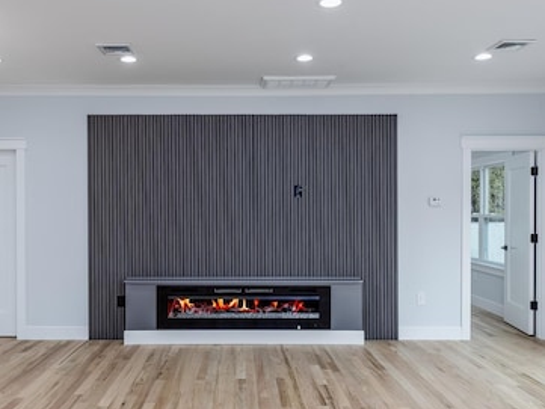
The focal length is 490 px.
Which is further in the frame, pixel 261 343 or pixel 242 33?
pixel 261 343

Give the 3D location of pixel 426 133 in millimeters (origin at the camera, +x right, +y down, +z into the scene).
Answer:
(1688, -780, 5555)

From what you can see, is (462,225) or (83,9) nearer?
(83,9)

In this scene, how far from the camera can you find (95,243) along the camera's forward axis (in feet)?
17.1

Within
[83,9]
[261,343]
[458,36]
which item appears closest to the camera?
[83,9]

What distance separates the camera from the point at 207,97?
5420mm

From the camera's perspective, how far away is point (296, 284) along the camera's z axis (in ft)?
17.0

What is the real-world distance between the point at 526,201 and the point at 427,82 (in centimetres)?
180

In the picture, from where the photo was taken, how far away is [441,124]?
5573mm

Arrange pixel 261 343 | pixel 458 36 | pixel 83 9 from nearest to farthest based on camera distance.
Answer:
pixel 83 9
pixel 458 36
pixel 261 343

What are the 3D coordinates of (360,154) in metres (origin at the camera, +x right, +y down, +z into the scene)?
(0.95, -0.54, 5.46)

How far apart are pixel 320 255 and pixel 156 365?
2.11 m

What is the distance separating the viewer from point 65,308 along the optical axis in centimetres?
524

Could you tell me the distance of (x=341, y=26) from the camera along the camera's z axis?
3.65m

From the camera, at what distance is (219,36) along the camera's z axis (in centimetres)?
381

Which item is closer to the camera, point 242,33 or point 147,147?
point 242,33

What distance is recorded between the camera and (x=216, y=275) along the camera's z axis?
17.4 ft

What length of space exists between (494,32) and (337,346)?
3208 mm

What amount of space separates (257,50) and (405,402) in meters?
3.00

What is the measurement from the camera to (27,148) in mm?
5257

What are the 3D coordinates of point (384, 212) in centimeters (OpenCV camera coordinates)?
(121, 9, 545)

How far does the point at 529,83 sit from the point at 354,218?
2378mm

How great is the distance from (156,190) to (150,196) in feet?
0.31
